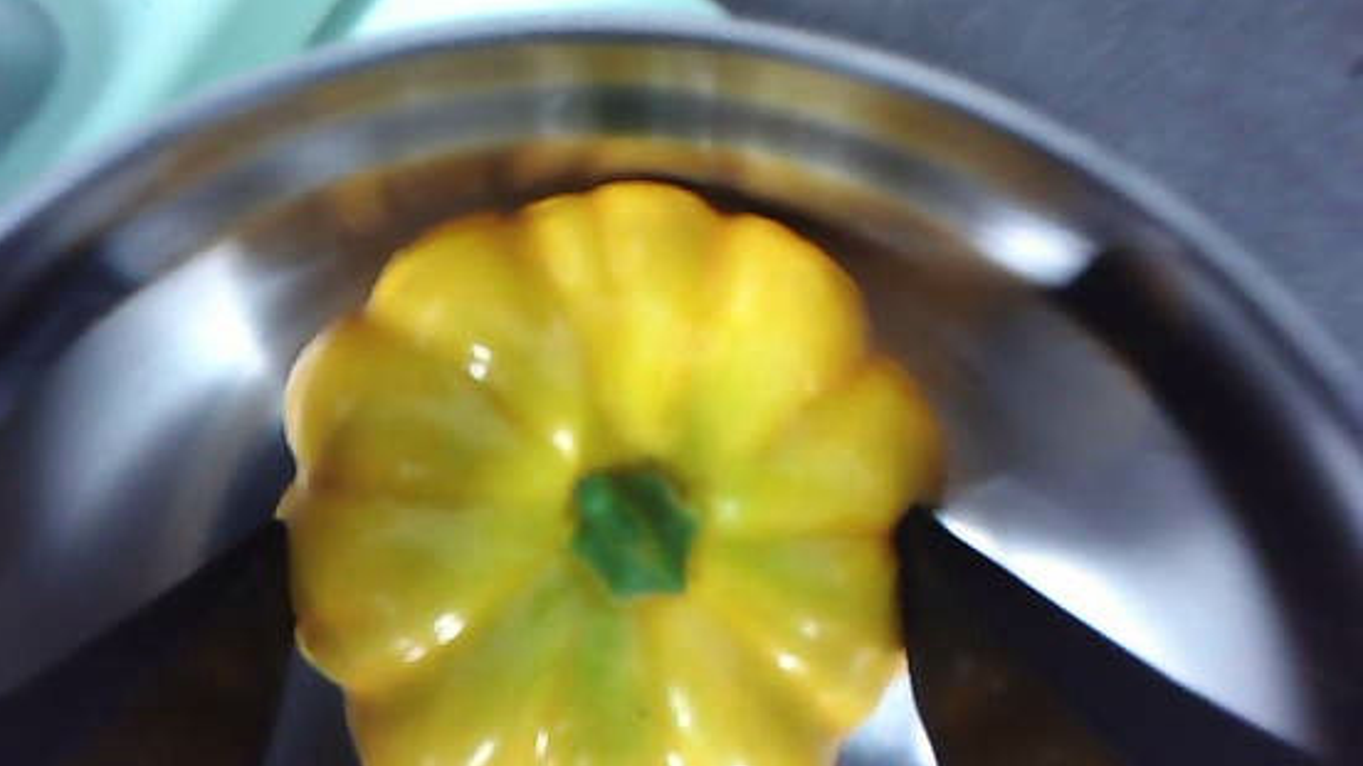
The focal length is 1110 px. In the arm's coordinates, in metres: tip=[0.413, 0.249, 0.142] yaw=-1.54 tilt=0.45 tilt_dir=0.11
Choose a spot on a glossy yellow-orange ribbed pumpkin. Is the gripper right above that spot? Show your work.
Glossy yellow-orange ribbed pumpkin: pixel (608, 685)
Where the gripper would land: (601, 555)
Offset right in the picture ≈ 0.001 m
Offset up in the picture ≈ -0.012 m
Picture right, in the arm's axes = (cos(yaw), sin(yaw)) = (cos(-1.54), sin(-1.54)) = (0.031, -1.000)
Picture up, in the arm's axes = (-sin(yaw), cos(yaw)) = (1.000, 0.031)
Move = offset right × picture right + offset up × picture up = 0.001 × (0.031, -1.000) + (-0.012) × (1.000, 0.031) = (-0.012, -0.001) m
Target = tip + move = (0.413, 0.249) + (-0.012, -0.001) = (0.401, 0.248) m
Distance to move = √((-0.012)² + (-0.001)²) = 0.012 m
Lined up (within 0.02 m)? 0.012 < 0.02, so yes
